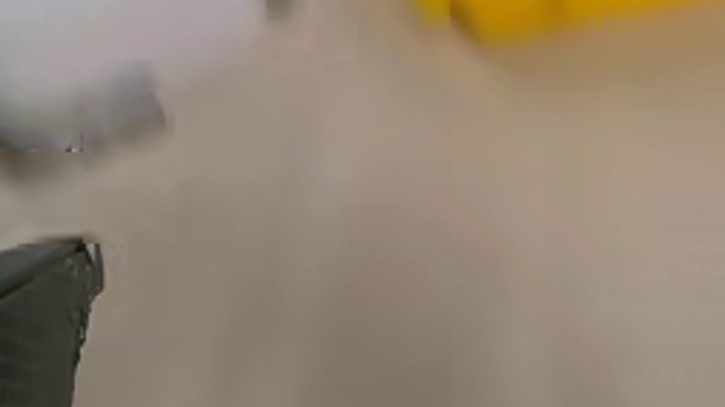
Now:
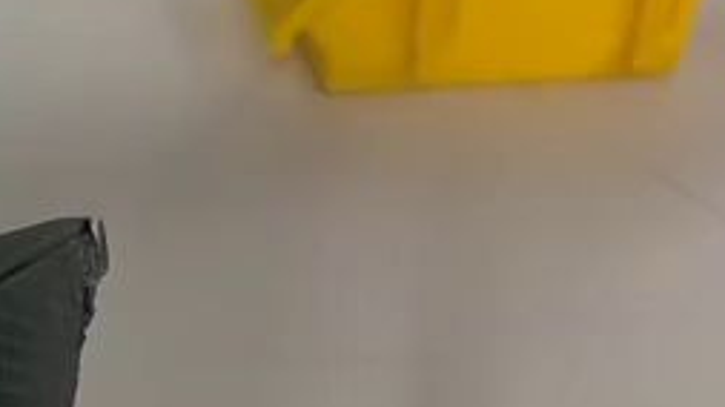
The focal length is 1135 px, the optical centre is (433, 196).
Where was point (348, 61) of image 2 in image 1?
[496, 15]
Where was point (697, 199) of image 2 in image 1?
out of view
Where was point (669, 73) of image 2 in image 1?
out of view
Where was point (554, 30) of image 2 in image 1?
out of view
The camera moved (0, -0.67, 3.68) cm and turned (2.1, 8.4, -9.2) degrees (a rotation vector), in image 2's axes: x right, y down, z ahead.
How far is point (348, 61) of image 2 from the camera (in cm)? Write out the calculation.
In image 1: (496, 15)
Lens distortion: small
Without the rotation = (496, 15) rotated by (-2.1, -8.4, 9.2) degrees = (355, 56)
Parallax in x = 355 - 348 = 7 px, too small to triangulate
Depth by eye: about 40.4 cm
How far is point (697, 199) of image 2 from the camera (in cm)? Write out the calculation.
In image 1: out of view, so can't triangulate
Depth by eye: about 39.1 cm
